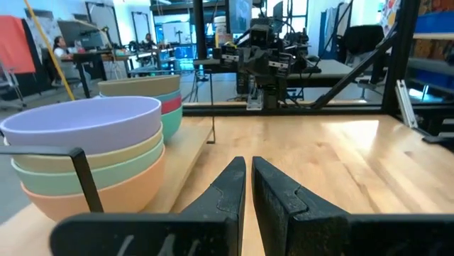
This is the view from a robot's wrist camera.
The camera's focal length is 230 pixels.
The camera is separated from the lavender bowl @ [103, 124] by 0.192 metres.
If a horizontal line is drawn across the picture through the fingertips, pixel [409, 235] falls below it.
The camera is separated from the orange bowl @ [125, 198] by 0.230 metres.
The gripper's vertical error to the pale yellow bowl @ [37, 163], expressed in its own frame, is 0.038 metres down.
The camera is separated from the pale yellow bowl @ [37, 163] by 0.195 metres.
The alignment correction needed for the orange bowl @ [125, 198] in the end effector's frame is 0.115 metres left and 0.087 metres down.
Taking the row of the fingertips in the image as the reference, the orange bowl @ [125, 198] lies below it.
